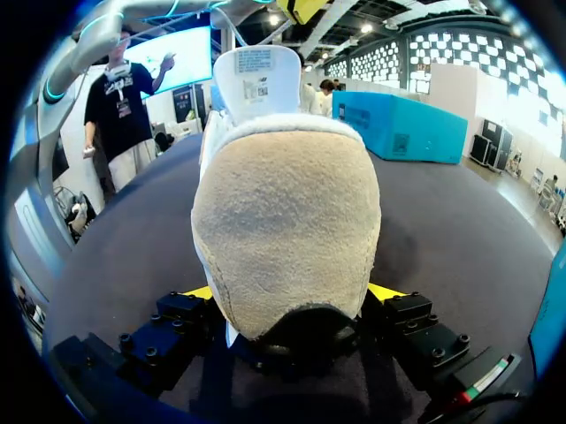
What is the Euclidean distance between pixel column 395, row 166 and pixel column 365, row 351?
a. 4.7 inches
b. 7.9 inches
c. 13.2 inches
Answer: c.
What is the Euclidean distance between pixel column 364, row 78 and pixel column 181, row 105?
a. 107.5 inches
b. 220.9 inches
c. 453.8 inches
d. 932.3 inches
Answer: b.
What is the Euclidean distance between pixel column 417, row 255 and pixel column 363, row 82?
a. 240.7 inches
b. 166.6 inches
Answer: a.
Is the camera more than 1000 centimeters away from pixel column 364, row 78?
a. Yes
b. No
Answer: b.
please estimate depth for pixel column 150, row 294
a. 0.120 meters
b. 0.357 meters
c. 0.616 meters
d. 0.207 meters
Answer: a.
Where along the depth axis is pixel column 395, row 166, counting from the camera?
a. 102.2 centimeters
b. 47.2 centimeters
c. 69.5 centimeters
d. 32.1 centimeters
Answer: d.
